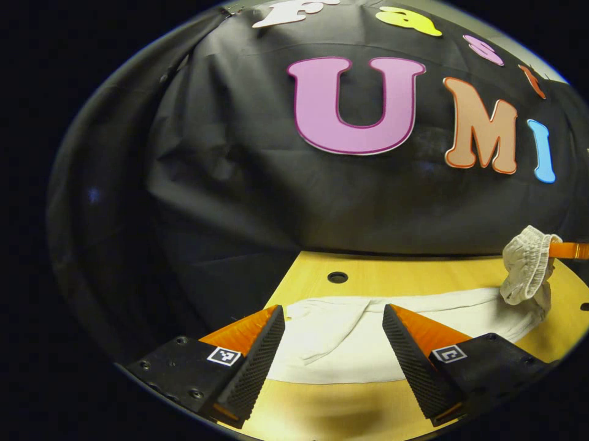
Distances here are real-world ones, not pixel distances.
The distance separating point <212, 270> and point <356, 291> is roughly 42.1 cm.
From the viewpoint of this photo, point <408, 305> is 31.6 cm away.
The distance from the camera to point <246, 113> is 42.4 cm.
